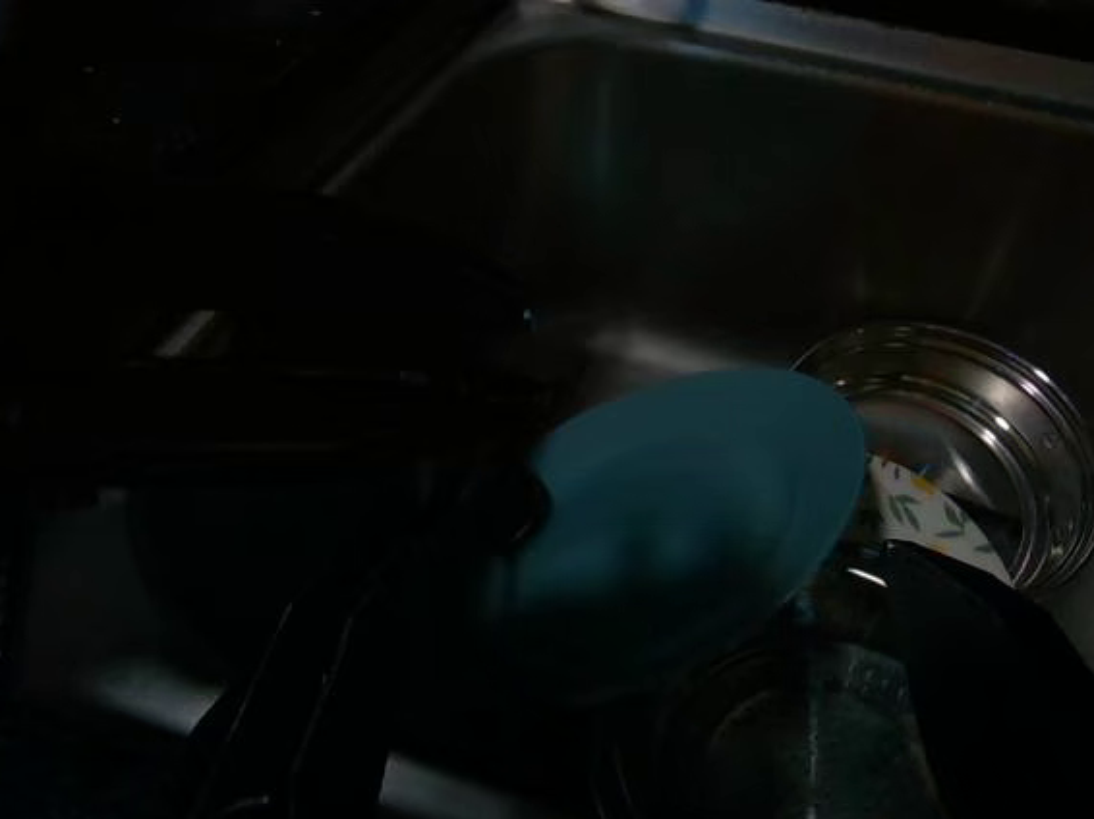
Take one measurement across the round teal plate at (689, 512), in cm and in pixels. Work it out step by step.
True size ~ 16.1 cm
Opposite edges: (484, 615), (859, 428)
Apparent size = sqrt((859 - 484)**2 + (615 - 428)**2) = 419 px
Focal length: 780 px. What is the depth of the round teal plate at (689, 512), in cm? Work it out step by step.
Depth = focal length * true size / apparent size = 780 * 16.1 / 419 = 30.0 cm
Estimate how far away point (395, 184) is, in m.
0.312
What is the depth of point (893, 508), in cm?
36.4
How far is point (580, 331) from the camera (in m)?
0.487
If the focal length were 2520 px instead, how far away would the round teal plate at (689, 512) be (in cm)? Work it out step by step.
Depth = focal length * true size / apparent size = 2520 * 16.1 / 419 = 96.8 cm
